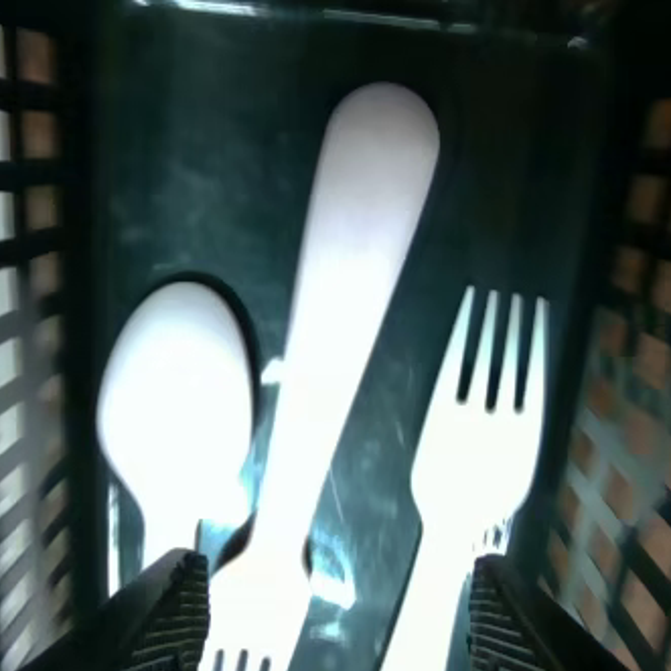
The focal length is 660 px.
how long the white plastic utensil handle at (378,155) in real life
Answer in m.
It's about 0.105 m long.

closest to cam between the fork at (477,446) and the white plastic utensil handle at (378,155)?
Should be the white plastic utensil handle.

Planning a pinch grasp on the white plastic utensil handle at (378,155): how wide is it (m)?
My estimate is 0.018 m.

